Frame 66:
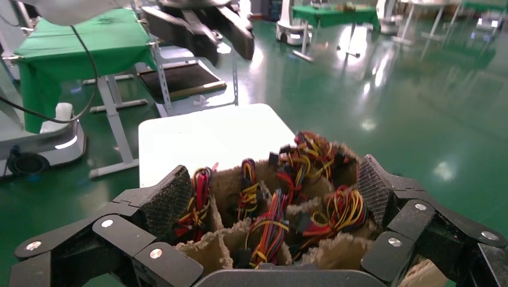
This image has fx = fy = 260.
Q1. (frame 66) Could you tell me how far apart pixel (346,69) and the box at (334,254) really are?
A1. approx. 3.54 m

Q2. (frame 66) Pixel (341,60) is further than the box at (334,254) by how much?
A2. approx. 3.46 m

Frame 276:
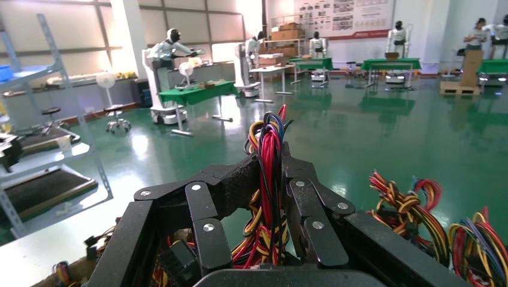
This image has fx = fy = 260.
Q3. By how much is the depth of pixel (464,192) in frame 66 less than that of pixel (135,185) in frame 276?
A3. 0.89 m

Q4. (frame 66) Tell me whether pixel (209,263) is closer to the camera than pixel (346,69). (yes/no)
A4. yes

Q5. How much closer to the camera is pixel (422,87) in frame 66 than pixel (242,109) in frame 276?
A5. 2.05 m

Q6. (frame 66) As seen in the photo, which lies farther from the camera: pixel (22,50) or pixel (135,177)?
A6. pixel (135,177)

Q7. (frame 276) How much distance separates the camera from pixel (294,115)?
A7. approx. 4.71 m

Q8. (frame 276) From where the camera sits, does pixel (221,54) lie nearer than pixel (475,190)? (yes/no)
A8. no

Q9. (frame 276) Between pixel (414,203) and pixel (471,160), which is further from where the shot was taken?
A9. pixel (471,160)

